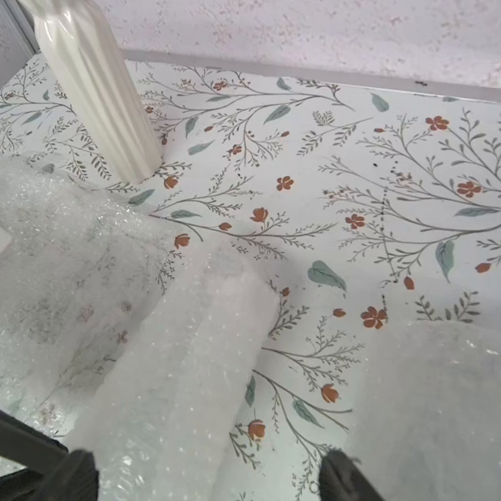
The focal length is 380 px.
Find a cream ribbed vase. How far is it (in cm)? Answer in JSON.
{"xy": [77, 42], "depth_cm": 29.4}
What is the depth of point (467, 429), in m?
0.17
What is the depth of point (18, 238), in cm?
40.8
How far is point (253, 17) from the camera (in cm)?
46.0
